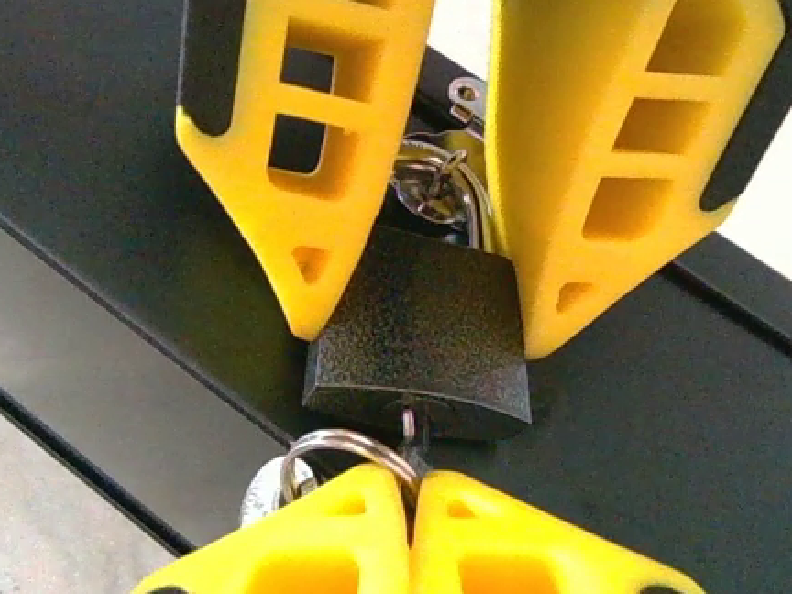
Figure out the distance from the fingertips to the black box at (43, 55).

10.3 cm.

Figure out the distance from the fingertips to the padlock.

2.4 cm.

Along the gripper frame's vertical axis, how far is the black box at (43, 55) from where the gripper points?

Up 4.5 cm.

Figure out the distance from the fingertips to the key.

1.2 cm.

